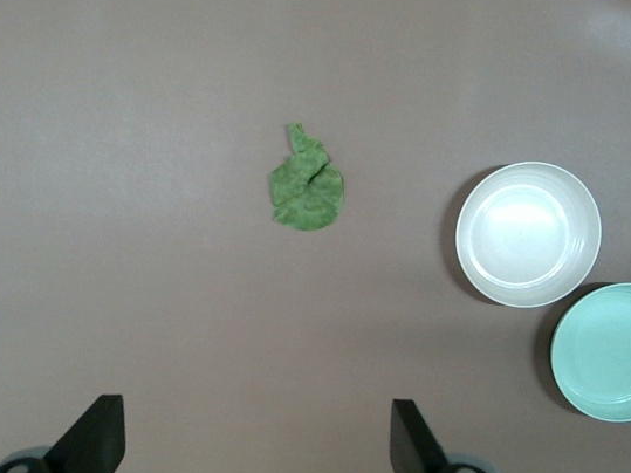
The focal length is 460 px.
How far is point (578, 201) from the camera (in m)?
0.61
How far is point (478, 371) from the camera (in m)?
0.65
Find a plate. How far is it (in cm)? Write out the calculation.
Position in the image: (529, 221)
Opposite edges: (459, 257), (597, 211)
Size in pixels = sqrt((597 - 459)^2 + (257 - 211)^2) = 145 px
Physical size: about 19.6 cm
Distance from the camera = focal length * physical size / size in pixels = 460 * 19.6 / 145 = 62.2 cm
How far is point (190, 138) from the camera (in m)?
0.62
